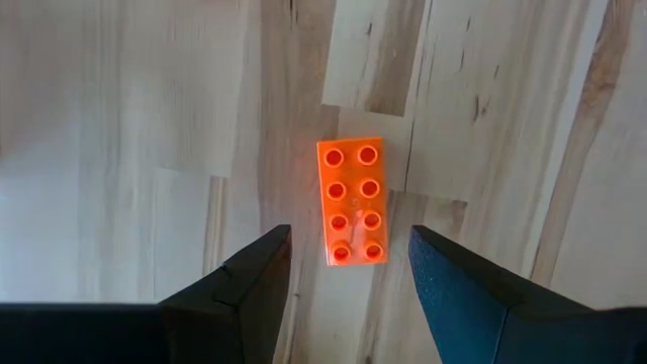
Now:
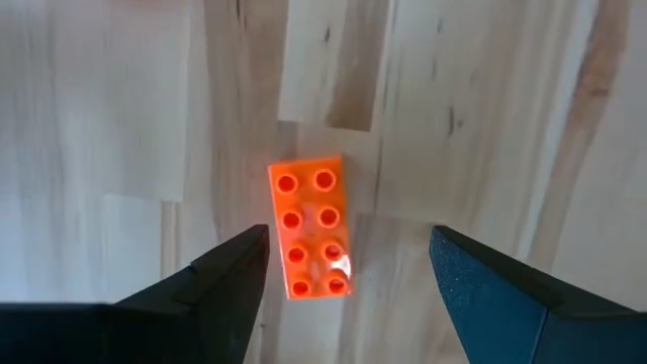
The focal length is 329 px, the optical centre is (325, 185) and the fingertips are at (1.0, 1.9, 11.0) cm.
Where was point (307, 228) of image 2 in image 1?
[349, 198]
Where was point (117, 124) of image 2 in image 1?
[174, 104]
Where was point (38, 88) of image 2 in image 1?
[105, 69]
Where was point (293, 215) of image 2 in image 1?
[338, 186]
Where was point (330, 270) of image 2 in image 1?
[368, 237]
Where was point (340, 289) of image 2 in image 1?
[377, 255]
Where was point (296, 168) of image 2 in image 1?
[343, 144]
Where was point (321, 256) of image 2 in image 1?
[362, 224]
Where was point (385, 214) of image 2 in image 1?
[414, 191]
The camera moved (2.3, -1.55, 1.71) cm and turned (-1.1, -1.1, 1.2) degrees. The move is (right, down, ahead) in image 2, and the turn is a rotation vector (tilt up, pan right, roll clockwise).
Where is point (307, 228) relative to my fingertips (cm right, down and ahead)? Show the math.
Same point in image 1: (349, 198)
Lens distortion: small
Without the rotation = (349, 198) rotated by (1.1, 1.1, -1.2) degrees = (356, 191)
Disparity in x = 356 - 307 = 49 px
Pixels from centre = 356 - 325 = 31 px
Depth = (focal length * move right - pixels from centre * move ahead) / disparity = (329 * 2.3 - 31 * 1.71) / 49 = (756.7 - 53.01) / 49 = 703.69 / 49 = 14.4 cm
Right of the camera = (x - centre x) * depth / focal length = (307 - 325) * 14.4 / 329 = -0.8 cm
Down from the camera = (y - centre y) * depth / focal length = (228 - 185) * 14.4 / 329 = 1.9 cm
From the fingertips = (right, down, depth) - fingertips = (-0.8, 1.9, 14.4) - (1.0, 1.9, 11.0) = (-1.8, 0.0, 3.4) cm
Would closing now pinch that exact spot? no
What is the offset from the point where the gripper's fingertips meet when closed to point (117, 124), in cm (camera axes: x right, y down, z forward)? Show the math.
Same point in image 1: (174, 104)
Lens distortion: small
Without the rotation = (174, 104) rotated by (1.1, 1.1, -1.2) degrees = (179, 101)
Disparity in x = 179 - 117 = 62 px
Pixels from centre = 179 - 325 = -146 px
Depth = (focal length * move right - pixels from centre * move ahead) / disparity = (329 * 2.3 - (-146) * 1.71) / 62 = (756.7 - (-249.66)) / 62 = 1006.36 / 62 = 16.2 cm
Right of the camera = (x - centre x) * depth / focal length = (117 - 325) * 16.2 / 329 = -10.2 cm
Down from the camera = (y - centre y) * depth / focal length = (124 - 185) * 16.2 / 329 = -3.0 cm
From the fingertips = (right, down, depth) - fingertips = (-10.2, -3.0, 16.2) - (1.0, 1.9, 11.0) = (-11.2, -4.9, 5.2) cm
Would closing now pinch that exact spot? no
